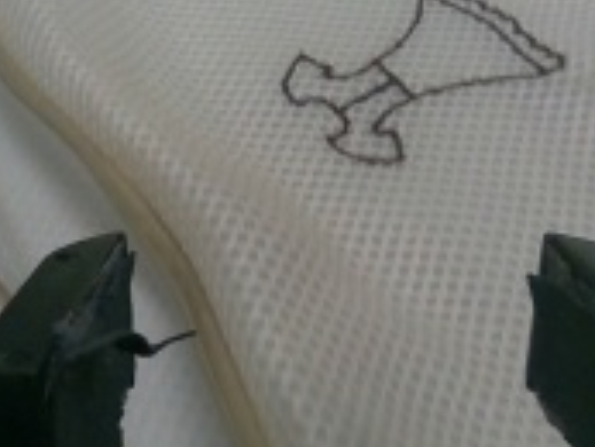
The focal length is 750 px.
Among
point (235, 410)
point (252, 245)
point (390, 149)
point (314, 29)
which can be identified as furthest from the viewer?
point (314, 29)

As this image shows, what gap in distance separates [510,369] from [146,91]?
0.396 ft

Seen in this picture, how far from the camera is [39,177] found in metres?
0.19

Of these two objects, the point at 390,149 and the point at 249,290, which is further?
the point at 390,149

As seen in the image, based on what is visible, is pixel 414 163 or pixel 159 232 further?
pixel 414 163

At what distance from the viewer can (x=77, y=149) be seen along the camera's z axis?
186 mm

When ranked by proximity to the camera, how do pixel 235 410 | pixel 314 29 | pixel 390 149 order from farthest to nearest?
pixel 314 29 > pixel 390 149 > pixel 235 410

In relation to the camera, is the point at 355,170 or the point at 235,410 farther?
the point at 355,170

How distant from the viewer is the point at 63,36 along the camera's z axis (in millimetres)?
216

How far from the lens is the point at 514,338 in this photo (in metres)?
0.17

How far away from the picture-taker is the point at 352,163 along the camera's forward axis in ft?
0.66

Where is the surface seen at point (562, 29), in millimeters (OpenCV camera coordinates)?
(79, -58, 228)

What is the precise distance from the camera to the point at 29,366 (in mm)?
70

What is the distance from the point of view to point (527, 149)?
0.669 ft

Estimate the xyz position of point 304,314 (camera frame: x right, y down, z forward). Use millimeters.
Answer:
(1, 21, 171)

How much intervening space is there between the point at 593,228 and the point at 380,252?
5.5 centimetres

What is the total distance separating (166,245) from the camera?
172mm

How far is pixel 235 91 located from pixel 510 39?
8.4 cm

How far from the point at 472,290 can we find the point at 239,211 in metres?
0.06

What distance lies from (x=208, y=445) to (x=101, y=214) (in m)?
0.07

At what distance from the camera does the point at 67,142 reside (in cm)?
18.9

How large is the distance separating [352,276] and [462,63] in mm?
81

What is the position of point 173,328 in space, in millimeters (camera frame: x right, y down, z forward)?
(-28, 24, 168)
